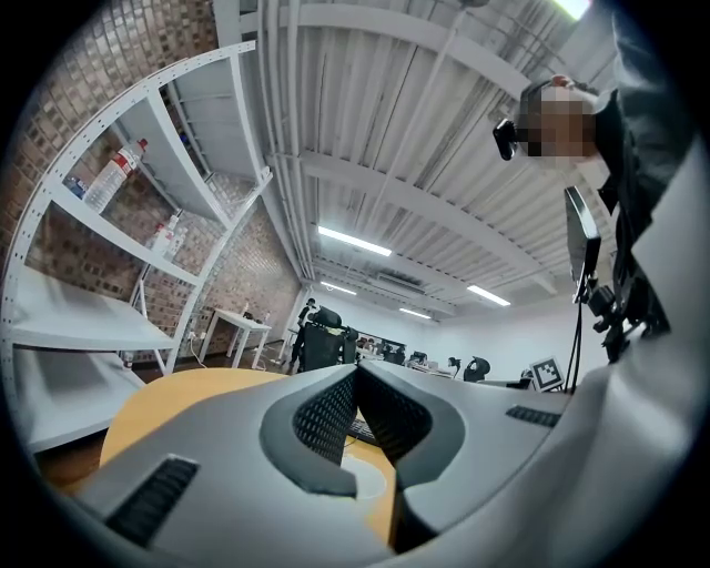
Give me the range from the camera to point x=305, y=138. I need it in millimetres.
1533 mm
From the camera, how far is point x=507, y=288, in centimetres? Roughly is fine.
304 cm
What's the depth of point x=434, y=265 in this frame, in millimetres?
3301 mm
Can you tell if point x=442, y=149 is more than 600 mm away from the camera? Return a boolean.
true
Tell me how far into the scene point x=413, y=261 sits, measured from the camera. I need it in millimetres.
3397 mm
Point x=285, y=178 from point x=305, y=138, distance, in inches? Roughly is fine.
21 in
